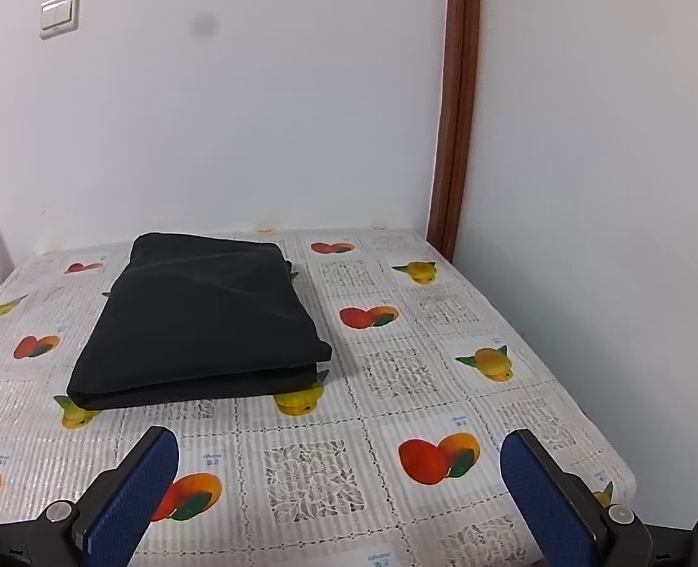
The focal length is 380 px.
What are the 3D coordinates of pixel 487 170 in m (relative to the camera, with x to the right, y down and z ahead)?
(0.300, -0.251, 0.774)

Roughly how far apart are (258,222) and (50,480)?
0.634 metres

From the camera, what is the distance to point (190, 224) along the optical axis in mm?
744

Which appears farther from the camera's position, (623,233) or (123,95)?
(123,95)

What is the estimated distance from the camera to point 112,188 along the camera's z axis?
2.111ft

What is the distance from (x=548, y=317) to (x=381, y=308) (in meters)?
0.322

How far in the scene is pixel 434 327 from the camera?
522 millimetres

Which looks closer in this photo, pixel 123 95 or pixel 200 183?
pixel 123 95

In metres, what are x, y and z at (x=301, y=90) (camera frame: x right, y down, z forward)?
(-0.091, -0.386, 0.693)

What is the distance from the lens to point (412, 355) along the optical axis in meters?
0.468

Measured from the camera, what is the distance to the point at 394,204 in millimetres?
888

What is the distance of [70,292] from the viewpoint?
0.530 metres

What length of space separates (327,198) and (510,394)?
0.569 metres

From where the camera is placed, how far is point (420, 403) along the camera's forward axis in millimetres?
399

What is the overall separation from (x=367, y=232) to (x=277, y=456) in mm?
520

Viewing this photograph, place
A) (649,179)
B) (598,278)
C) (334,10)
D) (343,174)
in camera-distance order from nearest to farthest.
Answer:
(649,179) → (598,278) → (334,10) → (343,174)

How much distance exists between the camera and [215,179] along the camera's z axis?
28.38 inches

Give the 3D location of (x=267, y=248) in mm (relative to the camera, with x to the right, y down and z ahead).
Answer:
(-115, -51, 539)

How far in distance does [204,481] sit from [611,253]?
603mm

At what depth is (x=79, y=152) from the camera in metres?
0.582

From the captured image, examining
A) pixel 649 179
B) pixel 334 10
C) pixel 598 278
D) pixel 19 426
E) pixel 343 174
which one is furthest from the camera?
pixel 343 174

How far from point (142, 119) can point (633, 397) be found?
948 millimetres

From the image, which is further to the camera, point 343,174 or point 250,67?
point 343,174
